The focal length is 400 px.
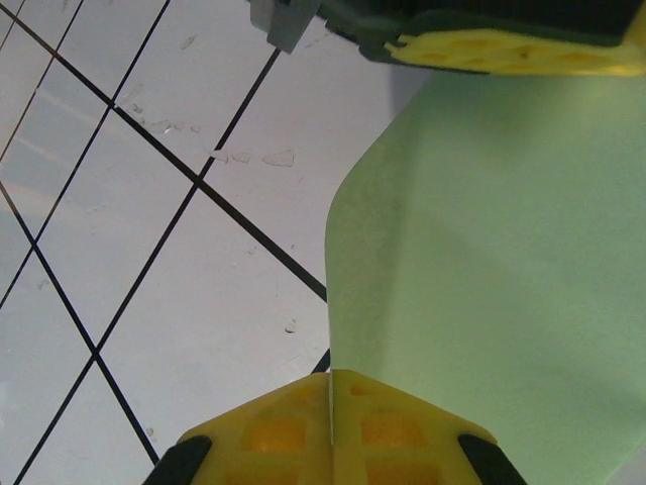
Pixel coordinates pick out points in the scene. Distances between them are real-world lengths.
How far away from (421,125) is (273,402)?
9.8 cm

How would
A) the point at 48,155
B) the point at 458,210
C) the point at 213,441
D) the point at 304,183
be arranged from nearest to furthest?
the point at 213,441 → the point at 458,210 → the point at 304,183 → the point at 48,155

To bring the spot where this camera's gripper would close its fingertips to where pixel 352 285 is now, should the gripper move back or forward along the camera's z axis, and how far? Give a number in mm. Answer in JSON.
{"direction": "forward", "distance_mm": 40}

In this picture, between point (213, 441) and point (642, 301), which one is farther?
point (642, 301)

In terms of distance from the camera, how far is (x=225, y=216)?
0.555 feet

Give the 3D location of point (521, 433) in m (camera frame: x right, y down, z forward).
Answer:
(0.051, 0.048, 0.102)

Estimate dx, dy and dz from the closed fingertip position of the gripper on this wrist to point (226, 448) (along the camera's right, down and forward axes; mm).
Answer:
(-17, -3, -32)

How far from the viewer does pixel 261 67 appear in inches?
6.91

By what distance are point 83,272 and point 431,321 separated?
7.43 inches

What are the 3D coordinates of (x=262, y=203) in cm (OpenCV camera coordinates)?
(-2.4, -1.7, 16.0)

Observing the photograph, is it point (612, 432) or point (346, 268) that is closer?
point (612, 432)

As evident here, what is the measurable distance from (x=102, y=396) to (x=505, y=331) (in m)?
0.180

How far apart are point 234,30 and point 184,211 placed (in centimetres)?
9.0

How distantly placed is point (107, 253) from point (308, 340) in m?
0.130

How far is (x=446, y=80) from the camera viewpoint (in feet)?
0.427

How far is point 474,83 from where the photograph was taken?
0.125 m

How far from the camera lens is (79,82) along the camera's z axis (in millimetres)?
258

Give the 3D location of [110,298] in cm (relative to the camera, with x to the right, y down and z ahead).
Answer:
(-10.6, 2.6, 19.8)

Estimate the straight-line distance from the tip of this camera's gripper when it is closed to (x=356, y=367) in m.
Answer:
0.036

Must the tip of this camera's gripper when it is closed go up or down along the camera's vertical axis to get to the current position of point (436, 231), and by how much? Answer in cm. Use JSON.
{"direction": "up", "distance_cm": 3.9}

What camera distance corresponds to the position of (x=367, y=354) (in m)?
0.127

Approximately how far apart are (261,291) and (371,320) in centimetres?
4.6

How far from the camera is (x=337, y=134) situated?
0.149m

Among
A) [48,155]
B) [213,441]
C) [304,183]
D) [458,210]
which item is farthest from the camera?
[48,155]

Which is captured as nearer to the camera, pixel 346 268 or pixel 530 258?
pixel 530 258

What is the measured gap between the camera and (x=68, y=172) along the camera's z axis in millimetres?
243

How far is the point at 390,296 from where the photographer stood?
127 millimetres
